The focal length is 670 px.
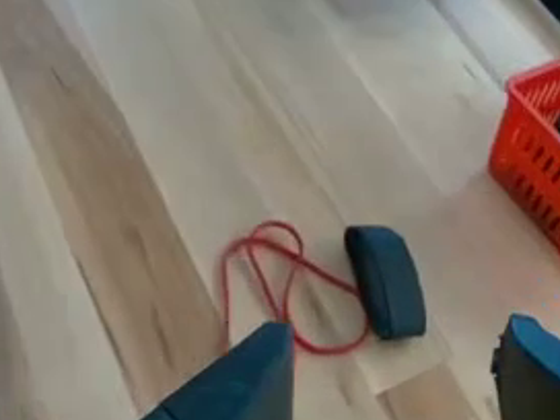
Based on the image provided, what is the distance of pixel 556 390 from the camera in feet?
0.253

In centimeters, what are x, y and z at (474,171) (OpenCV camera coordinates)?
(10.6, -2.1, 35.5)

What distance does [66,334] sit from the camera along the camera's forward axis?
0.256 meters

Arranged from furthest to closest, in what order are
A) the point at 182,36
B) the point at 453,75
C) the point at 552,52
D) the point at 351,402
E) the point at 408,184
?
the point at 552,52, the point at 453,75, the point at 182,36, the point at 408,184, the point at 351,402

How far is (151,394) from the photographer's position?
0.249 metres

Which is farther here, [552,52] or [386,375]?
[552,52]

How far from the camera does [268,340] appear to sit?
0.092 metres

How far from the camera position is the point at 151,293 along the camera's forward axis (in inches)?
10.77

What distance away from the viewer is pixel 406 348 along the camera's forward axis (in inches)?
11.11

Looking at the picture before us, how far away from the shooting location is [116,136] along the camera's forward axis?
317mm

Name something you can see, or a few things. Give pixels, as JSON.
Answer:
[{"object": "black band", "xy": [386, 281]}]

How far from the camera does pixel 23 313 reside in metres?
0.257

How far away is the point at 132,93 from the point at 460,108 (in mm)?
183

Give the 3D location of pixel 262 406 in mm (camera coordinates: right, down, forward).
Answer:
(-2, 22, 75)

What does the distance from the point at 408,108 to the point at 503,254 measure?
101 mm

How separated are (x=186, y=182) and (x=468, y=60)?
20.7cm

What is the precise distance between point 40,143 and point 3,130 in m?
0.016
